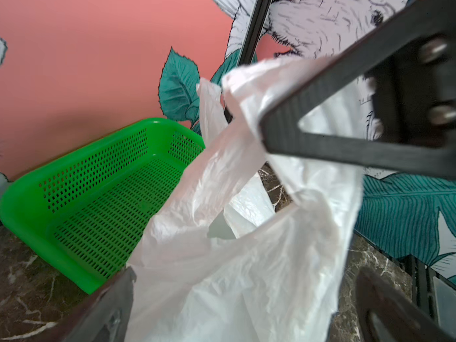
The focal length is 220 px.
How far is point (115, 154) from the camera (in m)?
0.50
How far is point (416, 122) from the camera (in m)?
0.09
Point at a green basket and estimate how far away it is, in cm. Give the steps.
Pixel: (78, 208)
Endpoints: (42, 257), (150, 119)
Apparent span = sqrt((150 - 42)^2 + (257 - 119)^2) = 175 px
Real span ≈ 34.8 cm
Distance from the camera = focal length * real span / apparent span = 220 * 34.8 / 175 = 43.7 cm
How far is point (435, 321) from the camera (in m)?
0.52
